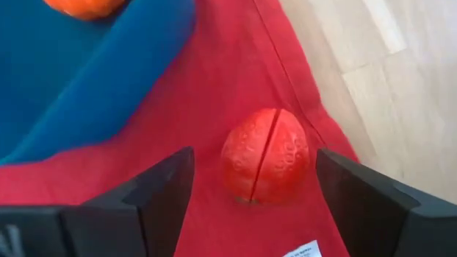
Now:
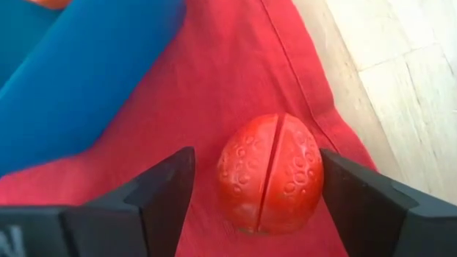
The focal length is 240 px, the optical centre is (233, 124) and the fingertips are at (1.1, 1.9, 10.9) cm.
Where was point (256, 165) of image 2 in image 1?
[254, 146]
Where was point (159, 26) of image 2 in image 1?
[174, 34]
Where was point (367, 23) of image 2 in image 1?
[350, 31]
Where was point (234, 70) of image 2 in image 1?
[236, 71]
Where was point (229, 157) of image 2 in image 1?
[234, 139]
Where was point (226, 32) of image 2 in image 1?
[229, 39]
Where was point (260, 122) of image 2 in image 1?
[259, 114]
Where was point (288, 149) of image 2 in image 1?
[280, 135]
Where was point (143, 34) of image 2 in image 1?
[162, 41]
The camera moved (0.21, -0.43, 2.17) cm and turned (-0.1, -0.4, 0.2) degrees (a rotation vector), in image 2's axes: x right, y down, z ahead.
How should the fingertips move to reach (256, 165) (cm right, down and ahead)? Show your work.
Match in image 1: (254, 146)
Lens distortion: small
Without the rotation = (254, 146) rotated by (0.1, 0.4, -0.2) degrees = (256, 146)
Disparity in y = 146 - 165 = -19 px
Pixels from centre = 146 - 124 = 22 px
Depth = (focal length * move down - pixels from centre * move ahead) / disparity = (240 * (-0.43) - 22 * 2.17) / (-19) = (-103.2 - 47.74) / (-19) = -150.94 / (-19) = 7.9 cm
Right of the camera = (x - centre x) * depth / focal length = (256 - 233) * 7.9 / 240 = 0.8 cm
Down from the camera = (y - centre y) * depth / focal length = (165 - 124) * 7.9 / 240 = 1.3 cm
From the fingertips = (right, down, depth) - fingertips = (0.8, 1.3, 7.9) - (1.1, 1.9, 10.9) = (-0.3, -0.6, -3.0) cm
Is that point where the fingertips would close? maybe
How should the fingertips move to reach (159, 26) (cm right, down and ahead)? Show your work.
Match in image 1: (174, 34)
Lens distortion: small, but the parallax is too slight for a reliable depth
Depth by eye ≈ 10.6 cm
Right of the camera = (x - centre x) * depth / focal length = (159 - 233) * 10.6 / 240 = -3.3 cm
Down from the camera = (y - centre y) * depth / focal length = (26 - 124) * 10.6 / 240 = -4.3 cm
From the fingertips = (right, down, depth) - fingertips = (-3.3, -4.3, 10.6) - (1.1, 1.9, 10.9) = (-4.4, -6.2, -0.3) cm
Is that point where the fingertips would close? no
